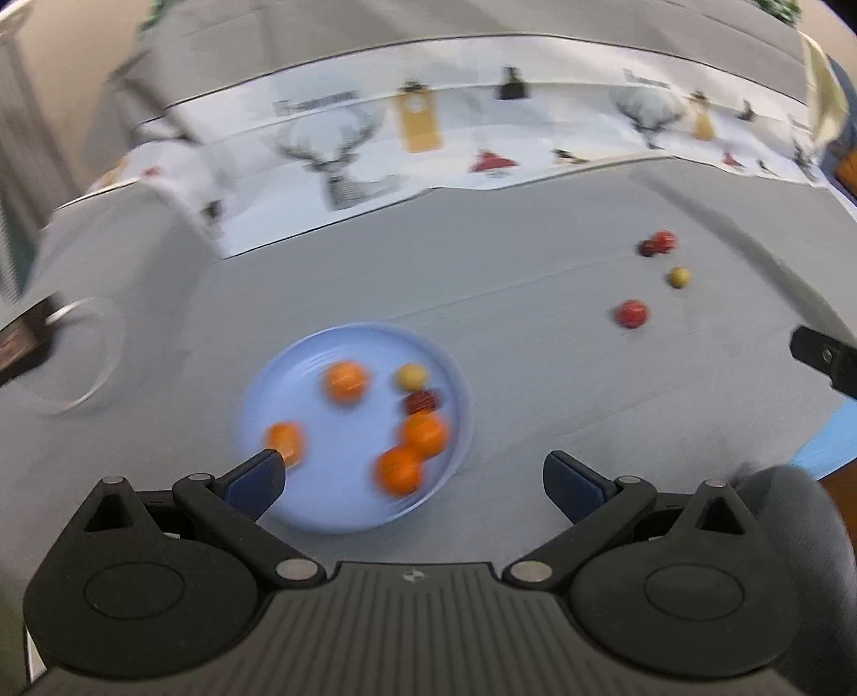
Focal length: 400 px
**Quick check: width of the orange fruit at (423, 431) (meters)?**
0.037 m

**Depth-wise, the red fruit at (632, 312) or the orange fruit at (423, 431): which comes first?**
The orange fruit

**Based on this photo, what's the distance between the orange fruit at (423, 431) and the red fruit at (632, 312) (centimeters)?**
24.8 cm

